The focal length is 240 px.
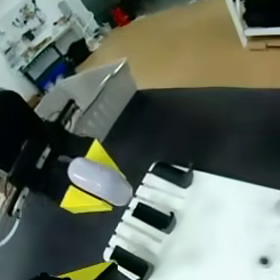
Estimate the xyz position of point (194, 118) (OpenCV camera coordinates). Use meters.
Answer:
(0.087, -0.035, 0.382)

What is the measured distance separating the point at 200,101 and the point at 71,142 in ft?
0.81

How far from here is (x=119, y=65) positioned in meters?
0.51

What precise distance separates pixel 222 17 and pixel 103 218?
9.209 ft

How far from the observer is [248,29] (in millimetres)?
1723

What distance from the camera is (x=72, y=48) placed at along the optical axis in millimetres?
4566

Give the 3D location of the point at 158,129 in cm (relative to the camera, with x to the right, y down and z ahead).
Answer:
(3.1, -1.7, 41.6)

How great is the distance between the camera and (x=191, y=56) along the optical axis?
217.0 cm

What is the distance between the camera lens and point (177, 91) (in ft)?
1.51

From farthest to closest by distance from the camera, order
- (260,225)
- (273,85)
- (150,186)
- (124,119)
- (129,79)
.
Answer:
(273,85) > (129,79) > (124,119) > (150,186) > (260,225)

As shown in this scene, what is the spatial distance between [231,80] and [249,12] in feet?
2.13

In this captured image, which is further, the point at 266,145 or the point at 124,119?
the point at 124,119

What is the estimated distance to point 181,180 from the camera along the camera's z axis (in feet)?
0.93

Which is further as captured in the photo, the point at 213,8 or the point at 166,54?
the point at 213,8

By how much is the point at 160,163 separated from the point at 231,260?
0.15 m

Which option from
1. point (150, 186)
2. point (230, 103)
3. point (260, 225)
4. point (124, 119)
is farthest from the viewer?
point (124, 119)

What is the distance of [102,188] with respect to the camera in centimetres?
18.1

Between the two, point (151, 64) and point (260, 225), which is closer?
point (260, 225)

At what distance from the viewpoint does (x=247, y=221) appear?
0.22 meters

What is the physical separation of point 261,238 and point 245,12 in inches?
78.39

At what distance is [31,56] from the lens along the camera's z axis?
418.3 cm

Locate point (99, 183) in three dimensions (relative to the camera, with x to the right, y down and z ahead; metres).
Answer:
(-0.031, 0.032, 0.182)

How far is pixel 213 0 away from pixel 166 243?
3757 millimetres
